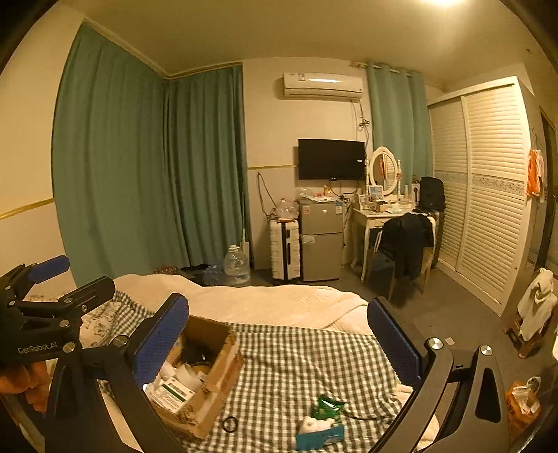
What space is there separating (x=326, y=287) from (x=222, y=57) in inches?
97.51

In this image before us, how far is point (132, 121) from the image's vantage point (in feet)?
4.594

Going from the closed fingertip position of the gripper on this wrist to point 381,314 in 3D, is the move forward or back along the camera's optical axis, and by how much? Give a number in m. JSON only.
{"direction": "back", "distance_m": 0.037}

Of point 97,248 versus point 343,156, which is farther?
point 343,156

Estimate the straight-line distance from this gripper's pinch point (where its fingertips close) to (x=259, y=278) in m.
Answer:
2.196

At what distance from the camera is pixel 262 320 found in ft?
2.209

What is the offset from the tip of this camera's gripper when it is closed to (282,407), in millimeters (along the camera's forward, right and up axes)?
(242, 7, -358)

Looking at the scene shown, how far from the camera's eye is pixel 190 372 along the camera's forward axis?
40.3 centimetres

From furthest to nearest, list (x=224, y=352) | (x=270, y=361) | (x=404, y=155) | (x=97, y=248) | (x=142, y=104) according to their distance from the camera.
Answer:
(x=404, y=155)
(x=142, y=104)
(x=97, y=248)
(x=270, y=361)
(x=224, y=352)

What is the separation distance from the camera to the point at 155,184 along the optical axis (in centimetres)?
195.8

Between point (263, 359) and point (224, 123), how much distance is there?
228.6cm

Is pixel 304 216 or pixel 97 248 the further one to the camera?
pixel 304 216

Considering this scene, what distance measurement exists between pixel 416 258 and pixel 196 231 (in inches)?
90.47

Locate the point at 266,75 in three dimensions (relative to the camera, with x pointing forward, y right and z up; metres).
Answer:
(1.929, -0.130, 1.765)

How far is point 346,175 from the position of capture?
2.165 m

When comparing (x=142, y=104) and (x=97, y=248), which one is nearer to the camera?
(x=97, y=248)

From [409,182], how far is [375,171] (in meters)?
0.469

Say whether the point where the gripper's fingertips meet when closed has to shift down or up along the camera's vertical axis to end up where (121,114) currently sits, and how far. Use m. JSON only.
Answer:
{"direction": "up", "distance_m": 1.015}

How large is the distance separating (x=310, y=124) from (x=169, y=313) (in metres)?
2.362

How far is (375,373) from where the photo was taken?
418 millimetres

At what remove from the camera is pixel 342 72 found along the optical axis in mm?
1900

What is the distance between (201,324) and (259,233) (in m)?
1.937

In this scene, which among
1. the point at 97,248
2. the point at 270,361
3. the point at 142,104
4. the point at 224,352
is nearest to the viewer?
the point at 224,352

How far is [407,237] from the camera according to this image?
1.358 metres

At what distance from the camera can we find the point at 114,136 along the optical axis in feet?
3.889

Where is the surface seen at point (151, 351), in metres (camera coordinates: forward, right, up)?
(0.070, -0.054, -0.050)

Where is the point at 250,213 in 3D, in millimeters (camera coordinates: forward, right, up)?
(2353, -312, 221)
